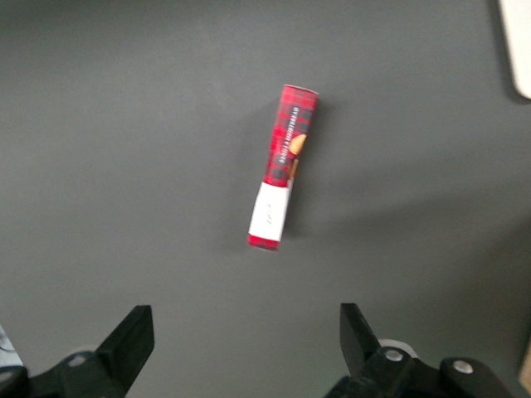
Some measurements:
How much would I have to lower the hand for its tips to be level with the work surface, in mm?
350 mm

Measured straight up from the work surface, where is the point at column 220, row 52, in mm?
0 mm

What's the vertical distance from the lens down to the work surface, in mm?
493 mm

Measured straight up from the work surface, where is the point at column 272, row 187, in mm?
106 mm

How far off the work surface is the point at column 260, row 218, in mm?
100 mm

